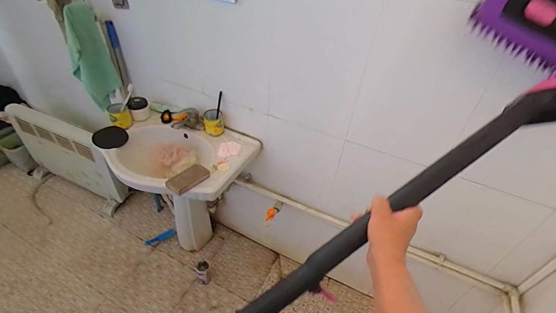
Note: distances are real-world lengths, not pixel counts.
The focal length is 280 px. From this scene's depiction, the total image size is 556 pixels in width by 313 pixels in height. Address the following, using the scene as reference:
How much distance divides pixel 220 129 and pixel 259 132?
0.566 feet

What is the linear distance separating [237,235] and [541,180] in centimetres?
144.5

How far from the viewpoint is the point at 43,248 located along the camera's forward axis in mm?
1772

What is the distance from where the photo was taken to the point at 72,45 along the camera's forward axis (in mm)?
1068

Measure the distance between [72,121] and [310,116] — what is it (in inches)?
88.50

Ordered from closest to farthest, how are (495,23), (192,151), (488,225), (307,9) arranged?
(495,23) < (307,9) < (488,225) < (192,151)

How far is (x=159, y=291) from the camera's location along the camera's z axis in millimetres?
1507

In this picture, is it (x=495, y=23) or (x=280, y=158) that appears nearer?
(x=495, y=23)

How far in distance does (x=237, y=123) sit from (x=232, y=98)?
107 mm

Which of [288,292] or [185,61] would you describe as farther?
[185,61]

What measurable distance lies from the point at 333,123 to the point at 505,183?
54.6cm

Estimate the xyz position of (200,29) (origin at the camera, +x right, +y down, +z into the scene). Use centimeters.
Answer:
(-35.5, -58.1, 130.3)

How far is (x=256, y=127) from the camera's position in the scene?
117.7 centimetres

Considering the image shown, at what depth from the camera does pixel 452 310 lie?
48.38 inches

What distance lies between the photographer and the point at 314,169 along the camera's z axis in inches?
46.11

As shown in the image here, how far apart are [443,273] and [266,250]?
0.96m

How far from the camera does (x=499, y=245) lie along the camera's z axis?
96.2 centimetres

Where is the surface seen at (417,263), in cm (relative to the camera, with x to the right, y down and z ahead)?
(55.4, 42.8, 113.2)

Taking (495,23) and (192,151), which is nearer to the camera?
(495,23)

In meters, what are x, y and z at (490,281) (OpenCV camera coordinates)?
(0.782, 0.459, 1.046)

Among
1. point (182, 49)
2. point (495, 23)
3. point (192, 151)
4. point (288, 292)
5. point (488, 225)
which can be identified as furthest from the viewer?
point (182, 49)

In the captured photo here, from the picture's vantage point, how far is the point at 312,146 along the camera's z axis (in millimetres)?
1111

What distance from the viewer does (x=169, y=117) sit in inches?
50.68
